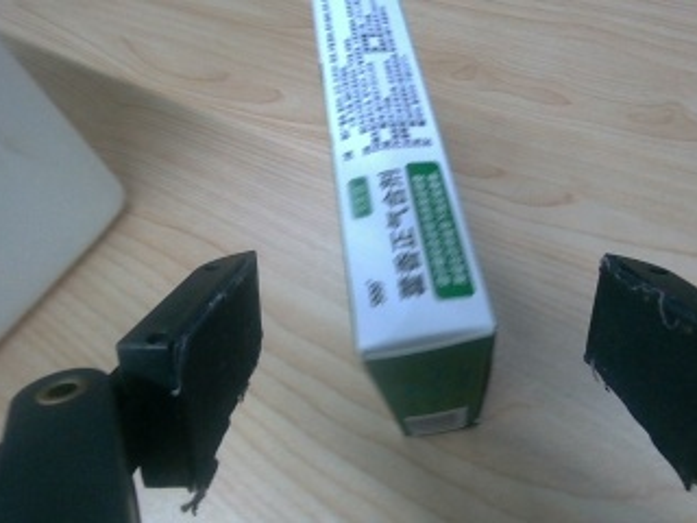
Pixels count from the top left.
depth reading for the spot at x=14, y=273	19.9 centimeters
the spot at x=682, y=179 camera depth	19.8 centimeters
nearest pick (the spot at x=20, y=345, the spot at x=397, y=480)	The spot at x=397, y=480
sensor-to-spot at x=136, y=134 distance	26.7 centimeters
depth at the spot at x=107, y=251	22.8 centimeters
